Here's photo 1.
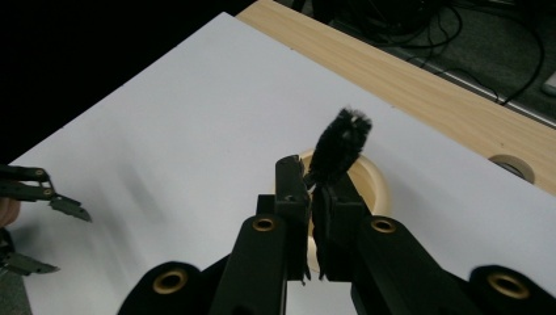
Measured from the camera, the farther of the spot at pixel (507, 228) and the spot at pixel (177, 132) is the spot at pixel (177, 132).
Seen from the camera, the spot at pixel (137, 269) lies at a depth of 0.341 m.
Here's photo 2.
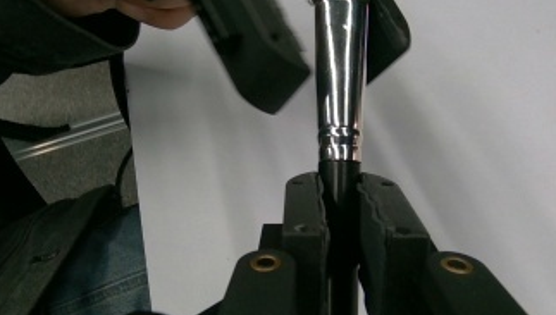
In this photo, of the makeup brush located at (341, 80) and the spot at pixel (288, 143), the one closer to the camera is the makeup brush located at (341, 80).
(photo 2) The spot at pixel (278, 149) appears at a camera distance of 0.239 m.
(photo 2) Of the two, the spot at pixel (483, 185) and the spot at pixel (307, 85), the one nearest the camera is the spot at pixel (483, 185).
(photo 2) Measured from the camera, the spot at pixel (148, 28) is 0.341 m away.
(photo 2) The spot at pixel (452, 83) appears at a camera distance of 0.246 m.
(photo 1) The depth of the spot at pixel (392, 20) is 1.316 m.
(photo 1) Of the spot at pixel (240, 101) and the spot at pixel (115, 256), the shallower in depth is the spot at pixel (115, 256).
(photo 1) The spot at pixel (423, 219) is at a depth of 0.297 m.
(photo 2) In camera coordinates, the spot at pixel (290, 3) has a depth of 0.326 m.
